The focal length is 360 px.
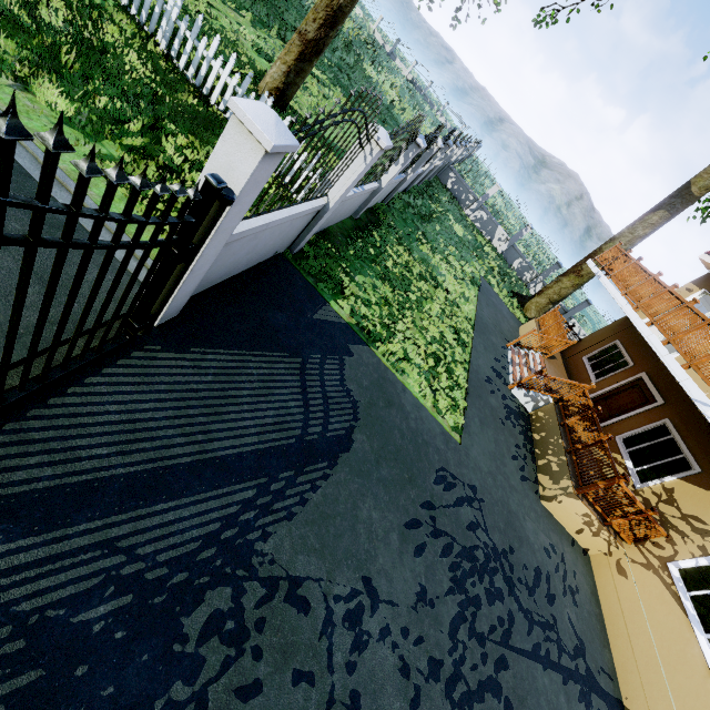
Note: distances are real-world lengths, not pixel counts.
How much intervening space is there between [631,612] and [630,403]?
6409 millimetres

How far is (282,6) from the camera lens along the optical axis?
54.3 ft

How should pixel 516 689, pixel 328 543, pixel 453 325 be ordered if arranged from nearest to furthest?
1. pixel 328 543
2. pixel 516 689
3. pixel 453 325

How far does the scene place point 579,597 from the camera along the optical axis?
736 cm

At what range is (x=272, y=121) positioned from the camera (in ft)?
8.71

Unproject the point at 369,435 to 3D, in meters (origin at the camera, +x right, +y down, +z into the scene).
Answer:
(0.23, 1.26, 5.55)

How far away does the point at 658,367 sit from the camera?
11633 millimetres

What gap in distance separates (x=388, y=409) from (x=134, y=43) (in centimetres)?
810

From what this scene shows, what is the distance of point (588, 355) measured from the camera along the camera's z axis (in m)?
14.7

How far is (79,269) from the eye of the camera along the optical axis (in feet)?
7.03

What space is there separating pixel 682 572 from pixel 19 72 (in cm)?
1399

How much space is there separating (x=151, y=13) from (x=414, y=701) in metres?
12.2

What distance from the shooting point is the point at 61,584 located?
2504 mm

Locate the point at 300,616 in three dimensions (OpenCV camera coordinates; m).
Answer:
(-0.54, 2.55, 3.47)

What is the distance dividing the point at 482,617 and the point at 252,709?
3.64 metres

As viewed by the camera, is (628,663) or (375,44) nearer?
(628,663)

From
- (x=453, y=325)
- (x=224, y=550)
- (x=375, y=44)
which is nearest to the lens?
(x=224, y=550)

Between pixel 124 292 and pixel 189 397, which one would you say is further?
pixel 189 397

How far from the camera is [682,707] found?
5.92 m

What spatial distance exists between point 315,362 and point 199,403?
6.70 ft

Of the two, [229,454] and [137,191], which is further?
[229,454]

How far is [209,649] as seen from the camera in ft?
9.41

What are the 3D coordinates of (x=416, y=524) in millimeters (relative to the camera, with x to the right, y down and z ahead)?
(906, 2491, 5227)
